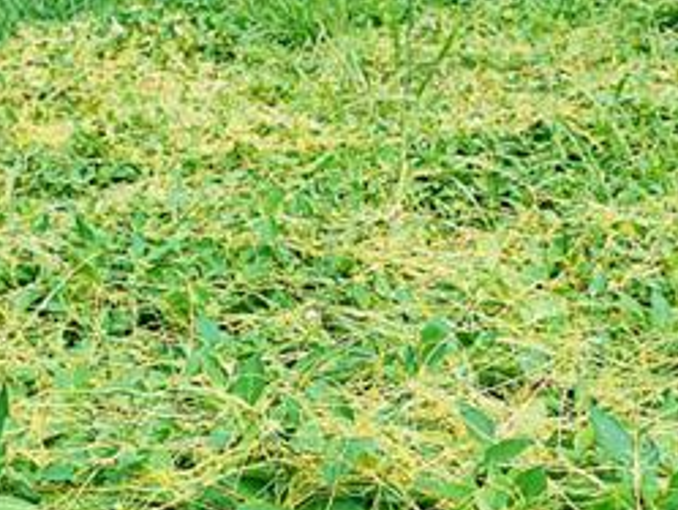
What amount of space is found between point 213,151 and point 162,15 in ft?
6.16

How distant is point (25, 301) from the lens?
248 centimetres

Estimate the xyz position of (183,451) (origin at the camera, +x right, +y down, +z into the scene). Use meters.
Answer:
(-0.21, 0.26, 1.67)

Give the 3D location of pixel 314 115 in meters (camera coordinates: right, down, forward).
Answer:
(-0.07, -0.39, 3.62)

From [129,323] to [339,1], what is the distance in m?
2.60

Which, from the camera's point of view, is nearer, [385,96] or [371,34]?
[385,96]

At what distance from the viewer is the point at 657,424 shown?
67.4 inches

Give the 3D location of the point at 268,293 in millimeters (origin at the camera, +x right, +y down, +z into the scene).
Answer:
(-137, 75, 2460)

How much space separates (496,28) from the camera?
451 cm

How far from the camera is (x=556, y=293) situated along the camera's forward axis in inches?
91.2

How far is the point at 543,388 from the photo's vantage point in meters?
1.89

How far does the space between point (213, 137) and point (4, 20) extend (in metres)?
2.62

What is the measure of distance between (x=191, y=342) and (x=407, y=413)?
56 centimetres

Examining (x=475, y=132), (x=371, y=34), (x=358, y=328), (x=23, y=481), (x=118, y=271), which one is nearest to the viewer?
(x=23, y=481)

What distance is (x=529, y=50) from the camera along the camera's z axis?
410 cm

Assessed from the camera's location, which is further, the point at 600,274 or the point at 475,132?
the point at 475,132

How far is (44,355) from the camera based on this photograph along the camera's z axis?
2293 millimetres

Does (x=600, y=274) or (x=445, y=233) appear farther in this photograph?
(x=445, y=233)

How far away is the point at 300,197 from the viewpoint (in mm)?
2839

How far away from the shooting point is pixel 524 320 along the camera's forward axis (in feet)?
6.92

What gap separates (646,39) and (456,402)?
2.80 metres

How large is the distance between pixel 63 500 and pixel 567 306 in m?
0.96

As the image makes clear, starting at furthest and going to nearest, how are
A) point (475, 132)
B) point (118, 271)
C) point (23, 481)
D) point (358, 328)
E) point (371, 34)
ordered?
point (371, 34)
point (475, 132)
point (118, 271)
point (358, 328)
point (23, 481)
